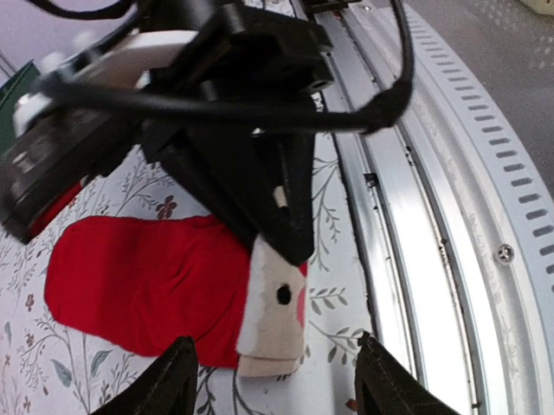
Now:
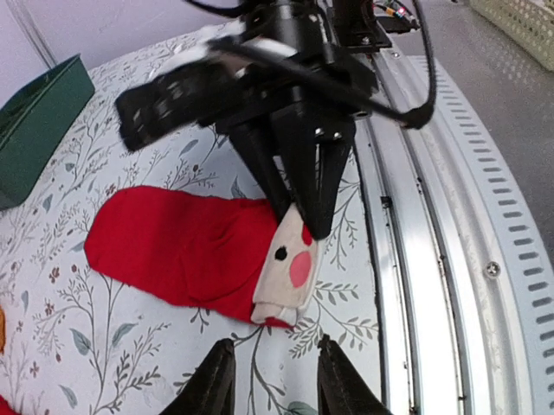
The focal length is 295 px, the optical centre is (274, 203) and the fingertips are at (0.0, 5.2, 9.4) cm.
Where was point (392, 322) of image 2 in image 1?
[390, 329]
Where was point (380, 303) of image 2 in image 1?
[373, 307]
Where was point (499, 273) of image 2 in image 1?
[513, 258]
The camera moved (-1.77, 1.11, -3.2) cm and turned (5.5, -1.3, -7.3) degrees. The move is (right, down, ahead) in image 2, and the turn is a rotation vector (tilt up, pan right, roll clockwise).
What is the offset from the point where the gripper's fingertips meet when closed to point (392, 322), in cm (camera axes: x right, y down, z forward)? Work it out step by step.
Same point in image 1: (390, 329)
Lens distortion: significant, but it mostly cancels in the depth
With the camera's turn undone = (390, 329) rotated by (-5.5, 1.3, 7.3) degrees = (384, 381)
Parallax in y = 381 − 322 = 59 px
Pixels from centre = 381 − 203 = 178 px
Depth = (focal length × move down − pixels from centre × move ahead) / parallax = (295 × 1.11 − 178 × (-3.2)) / 59 = (327.45 − (-569.6)) / 59 = 897.05 / 59 = 15.2 cm
Right of the camera ≈ 6.8 cm
Down from the camera ≈ 6.9 cm
Offset = (right, down, depth) − fingertips = (6.8, 6.9, 15.2) − (0.0, 5.2, 9.4) = (6.8, 1.7, 5.8) cm
Between the fingers? no
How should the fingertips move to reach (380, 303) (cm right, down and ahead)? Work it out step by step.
Same point in image 1: (373, 307)
Lens distortion: significant, but it mostly cancels in the depth
With the camera's turn undone = (373, 307) rotated by (-5.5, 1.3, 7.3) degrees = (368, 354)
Parallax in y = 354 − 303 = 51 px
Pixels from centre = 354 − 203 = 151 px
Depth = (focal length × move down − pixels from centre × move ahead) / parallax = (295 × 1.11 − 151 × (-3.2)) / 51 = (327.45 − (-483.2)) / 51 = 810.65 / 51 = 15.9 cm
Right of the camera ≈ 6.2 cm
Down from the camera ≈ 5.9 cm
Offset = (right, down, depth) − fingertips = (6.2, 5.9, 15.9) − (0.0, 5.2, 9.4) = (6.2, 0.7, 6.5) cm
Between the fingers? no
